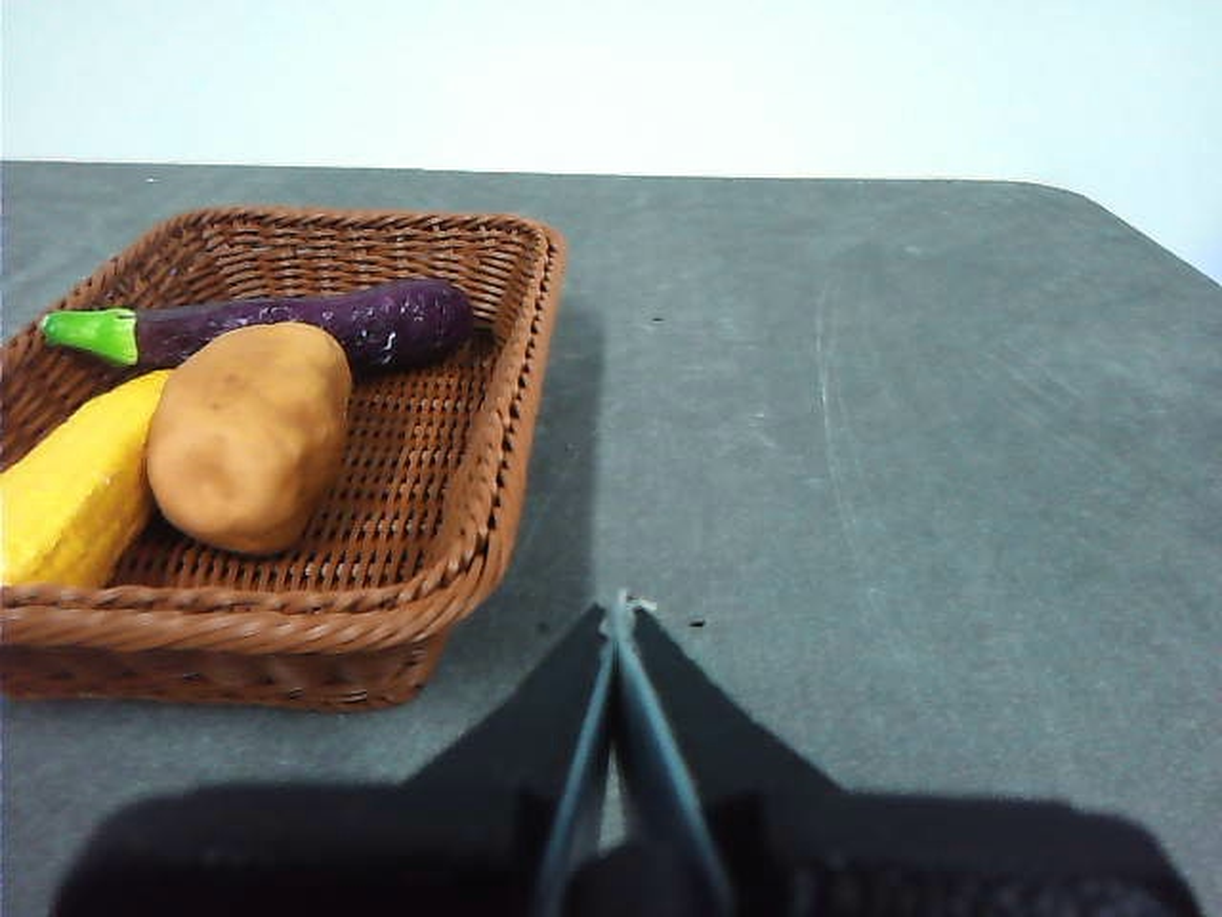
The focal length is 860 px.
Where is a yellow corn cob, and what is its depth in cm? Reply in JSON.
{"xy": [73, 497], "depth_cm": 25.4}
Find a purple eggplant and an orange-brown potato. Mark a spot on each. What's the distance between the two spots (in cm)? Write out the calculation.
Purple eggplant: at (401, 323), depth: about 37.4 cm
Orange-brown potato: at (249, 430), depth: about 26.8 cm
Gap across the image: about 5.3 cm
Depth gap = 37.4 - 26.8 = 10.6 cm
Total distance = sqrt(gap across the image^2 + depth gap^2) = sqrt(5.3^2 + 10.6^2) = 11.9 cm
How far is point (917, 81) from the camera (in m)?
0.686
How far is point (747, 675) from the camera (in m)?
0.277
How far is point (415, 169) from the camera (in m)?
0.712
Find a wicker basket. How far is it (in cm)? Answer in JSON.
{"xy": [329, 625], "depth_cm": 20.5}
